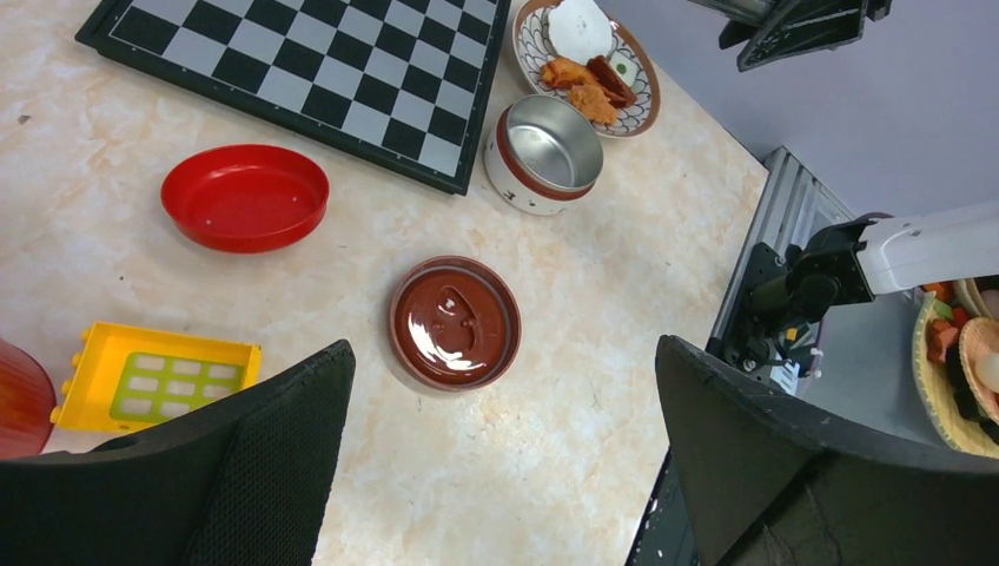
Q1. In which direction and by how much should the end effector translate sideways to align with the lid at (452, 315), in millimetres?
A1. left: 48 millimetres

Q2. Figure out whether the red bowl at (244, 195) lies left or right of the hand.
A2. left

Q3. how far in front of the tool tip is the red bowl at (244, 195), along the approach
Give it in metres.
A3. 0.227 metres

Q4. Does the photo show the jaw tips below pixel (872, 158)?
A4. yes

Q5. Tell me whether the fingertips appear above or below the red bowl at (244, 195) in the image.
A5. below

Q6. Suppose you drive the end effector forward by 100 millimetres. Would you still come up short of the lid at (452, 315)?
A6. yes

